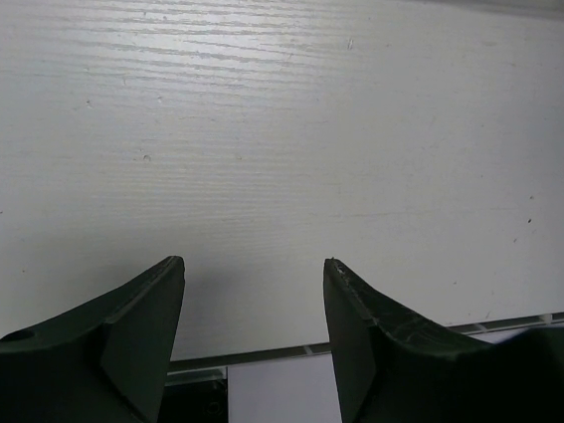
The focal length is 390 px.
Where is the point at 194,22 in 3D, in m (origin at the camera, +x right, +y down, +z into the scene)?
(-0.049, -0.106, 0.220)

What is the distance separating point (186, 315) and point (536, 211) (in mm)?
277

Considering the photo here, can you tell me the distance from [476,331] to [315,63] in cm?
24.4

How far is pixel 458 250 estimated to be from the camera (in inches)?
11.73

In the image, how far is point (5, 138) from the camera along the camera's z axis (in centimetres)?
20.4

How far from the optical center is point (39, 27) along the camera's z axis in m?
0.20

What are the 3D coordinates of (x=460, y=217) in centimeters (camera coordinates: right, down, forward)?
(13.1, 0.4, 29.3)

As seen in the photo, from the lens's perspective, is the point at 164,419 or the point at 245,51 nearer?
the point at 245,51

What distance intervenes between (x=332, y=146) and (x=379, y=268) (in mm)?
94

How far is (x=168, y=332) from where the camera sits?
0.12 meters

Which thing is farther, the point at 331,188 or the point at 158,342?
the point at 331,188

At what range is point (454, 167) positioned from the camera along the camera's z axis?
11.14 inches

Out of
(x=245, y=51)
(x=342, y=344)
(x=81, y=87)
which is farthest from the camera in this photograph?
(x=245, y=51)

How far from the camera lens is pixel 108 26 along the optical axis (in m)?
0.21

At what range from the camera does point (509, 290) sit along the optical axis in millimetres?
319

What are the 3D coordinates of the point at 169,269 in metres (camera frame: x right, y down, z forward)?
(-0.037, 0.019, 0.126)

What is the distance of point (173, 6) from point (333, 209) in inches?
6.08

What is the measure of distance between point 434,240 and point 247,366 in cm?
16.2

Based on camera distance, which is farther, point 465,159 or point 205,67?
point 465,159

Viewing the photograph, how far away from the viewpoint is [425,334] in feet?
0.25

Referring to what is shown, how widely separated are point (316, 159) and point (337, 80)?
51mm

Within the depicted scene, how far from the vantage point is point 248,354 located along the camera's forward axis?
0.878 feet

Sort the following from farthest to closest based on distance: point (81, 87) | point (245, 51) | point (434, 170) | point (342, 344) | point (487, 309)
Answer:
1. point (487, 309)
2. point (434, 170)
3. point (245, 51)
4. point (81, 87)
5. point (342, 344)
